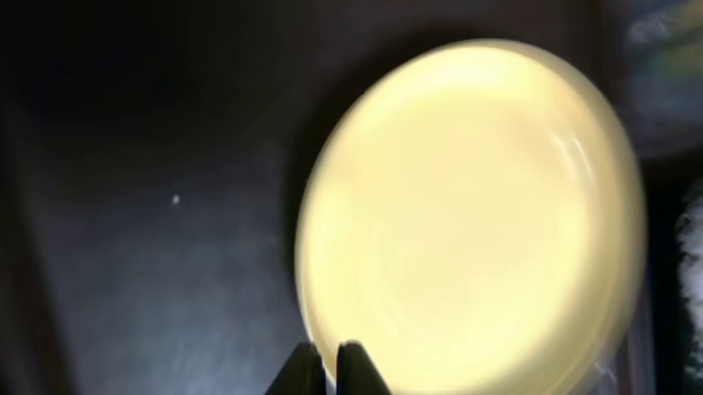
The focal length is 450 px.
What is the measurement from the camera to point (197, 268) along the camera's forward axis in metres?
0.167

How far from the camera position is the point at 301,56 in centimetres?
17.9

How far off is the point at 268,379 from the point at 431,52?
0.159 meters

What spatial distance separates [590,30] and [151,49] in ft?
0.714

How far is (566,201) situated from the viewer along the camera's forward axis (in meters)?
0.242

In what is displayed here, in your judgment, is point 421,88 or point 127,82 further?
point 421,88

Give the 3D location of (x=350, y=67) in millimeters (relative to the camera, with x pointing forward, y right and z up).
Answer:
(188, -1, 54)

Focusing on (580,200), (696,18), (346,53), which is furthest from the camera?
(696,18)

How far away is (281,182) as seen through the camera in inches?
7.04

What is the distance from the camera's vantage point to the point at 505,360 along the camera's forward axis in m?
0.234

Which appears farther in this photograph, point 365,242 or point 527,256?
point 527,256

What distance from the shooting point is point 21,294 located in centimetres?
14.0

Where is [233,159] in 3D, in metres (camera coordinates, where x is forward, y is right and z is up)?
(0.170, -0.046, 0.015)

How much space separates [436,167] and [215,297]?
113 millimetres

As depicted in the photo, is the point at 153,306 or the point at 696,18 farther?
the point at 696,18

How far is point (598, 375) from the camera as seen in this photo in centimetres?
26.7

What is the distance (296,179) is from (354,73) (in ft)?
0.170

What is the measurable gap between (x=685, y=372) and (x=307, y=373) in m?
0.330

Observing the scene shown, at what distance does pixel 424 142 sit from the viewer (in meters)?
0.204

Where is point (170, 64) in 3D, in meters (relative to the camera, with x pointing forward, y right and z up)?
(0.159, -0.066, 0.048)

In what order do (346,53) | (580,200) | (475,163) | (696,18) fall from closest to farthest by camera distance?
(346,53), (475,163), (580,200), (696,18)

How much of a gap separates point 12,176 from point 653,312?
340mm

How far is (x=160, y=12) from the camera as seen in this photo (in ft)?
0.512
